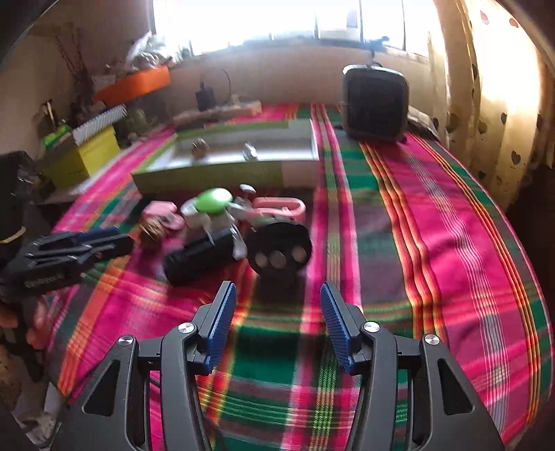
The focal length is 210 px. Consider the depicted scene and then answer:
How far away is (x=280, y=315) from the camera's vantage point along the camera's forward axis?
13.1 centimetres

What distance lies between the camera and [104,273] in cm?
16.5

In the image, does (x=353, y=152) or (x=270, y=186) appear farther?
(x=353, y=152)

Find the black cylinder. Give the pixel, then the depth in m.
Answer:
(204, 256), 0.151 m

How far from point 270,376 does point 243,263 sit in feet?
0.291

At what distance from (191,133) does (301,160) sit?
0.789 feet

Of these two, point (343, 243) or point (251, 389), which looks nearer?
point (251, 389)

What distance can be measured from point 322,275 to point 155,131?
67.2 cm

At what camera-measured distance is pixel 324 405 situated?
88 millimetres

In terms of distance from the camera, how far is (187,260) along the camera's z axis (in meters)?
0.148

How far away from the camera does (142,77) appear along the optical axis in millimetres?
409

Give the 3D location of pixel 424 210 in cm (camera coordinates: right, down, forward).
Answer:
(16.1, -2.4, 19.0)

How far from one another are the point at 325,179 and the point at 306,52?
0.523 metres

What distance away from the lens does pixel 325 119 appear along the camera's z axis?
1.378 ft

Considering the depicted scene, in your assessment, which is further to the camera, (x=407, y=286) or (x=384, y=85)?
(x=384, y=85)

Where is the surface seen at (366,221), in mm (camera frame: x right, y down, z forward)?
(84, -11, 186)

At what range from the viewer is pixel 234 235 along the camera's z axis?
0.160m

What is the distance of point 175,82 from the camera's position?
55.6 cm

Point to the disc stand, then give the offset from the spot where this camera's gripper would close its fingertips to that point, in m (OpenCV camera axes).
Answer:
(279,248), offset (0.001, -0.026, 0.017)
